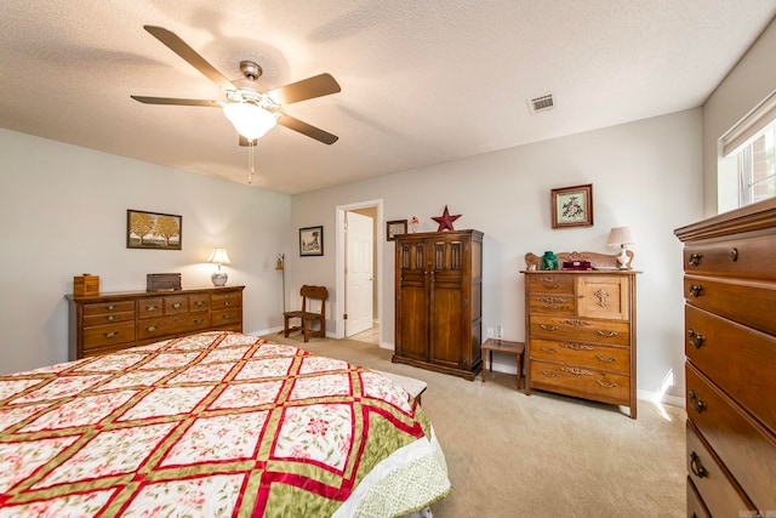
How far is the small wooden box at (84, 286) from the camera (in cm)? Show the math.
Edges: (73, 285), (100, 285)
Real size ≈ 28.0 cm
Size in the image = 100 - 73 = 27 px
Focal length ≈ 280 px
Depth = focal length * real size / size in the image = 280 * 28.0 / 27 = 290.4 cm
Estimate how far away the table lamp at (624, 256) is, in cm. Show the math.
Edges: (621, 225), (621, 269)
Real size ≈ 38.2 cm
Size in the image = 269 - 225 = 44 px
Depth = focal length * real size / size in the image = 280 * 38.2 / 44 = 243.1 cm
